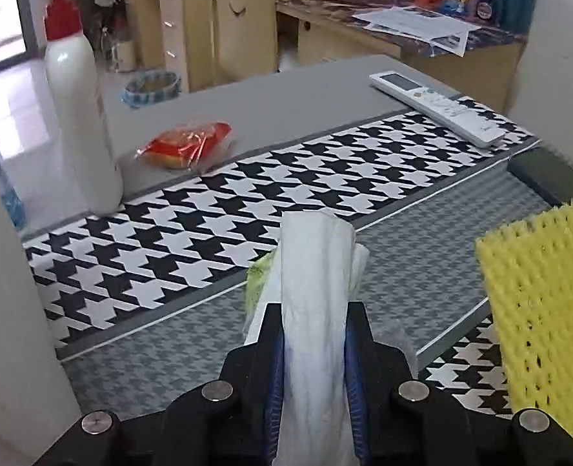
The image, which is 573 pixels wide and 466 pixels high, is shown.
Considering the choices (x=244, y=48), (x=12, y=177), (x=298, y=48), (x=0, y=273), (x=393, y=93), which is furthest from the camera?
(x=244, y=48)

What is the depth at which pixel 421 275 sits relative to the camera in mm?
270

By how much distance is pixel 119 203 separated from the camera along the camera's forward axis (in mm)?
322

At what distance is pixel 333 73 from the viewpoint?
526 millimetres

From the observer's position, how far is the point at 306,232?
0.133 metres

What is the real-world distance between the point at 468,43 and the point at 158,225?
75.2cm

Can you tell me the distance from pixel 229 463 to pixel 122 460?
0.072 feet

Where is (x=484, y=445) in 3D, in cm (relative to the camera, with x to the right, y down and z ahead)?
(3.9, 4.3, 6.4)

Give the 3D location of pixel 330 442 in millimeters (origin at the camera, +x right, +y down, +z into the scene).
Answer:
(11, 57, 98)

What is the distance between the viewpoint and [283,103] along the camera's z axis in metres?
0.454

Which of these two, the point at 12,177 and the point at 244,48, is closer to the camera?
the point at 12,177

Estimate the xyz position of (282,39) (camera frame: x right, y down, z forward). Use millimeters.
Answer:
(-18, -545, 1033)

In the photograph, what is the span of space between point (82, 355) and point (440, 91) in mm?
521

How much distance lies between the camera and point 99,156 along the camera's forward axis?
10.96 inches

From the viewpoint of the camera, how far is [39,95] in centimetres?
226.6

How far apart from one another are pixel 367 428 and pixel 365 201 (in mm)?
269

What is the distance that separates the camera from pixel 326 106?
45.2 cm

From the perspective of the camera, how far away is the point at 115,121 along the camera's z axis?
42.4cm

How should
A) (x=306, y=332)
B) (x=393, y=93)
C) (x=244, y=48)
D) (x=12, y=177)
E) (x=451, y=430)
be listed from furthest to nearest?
(x=244, y=48), (x=393, y=93), (x=12, y=177), (x=306, y=332), (x=451, y=430)

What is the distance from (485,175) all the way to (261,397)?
0.358 metres

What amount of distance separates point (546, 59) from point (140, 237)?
1.143m

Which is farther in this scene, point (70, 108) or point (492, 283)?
point (70, 108)

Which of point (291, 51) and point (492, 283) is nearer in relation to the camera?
point (492, 283)
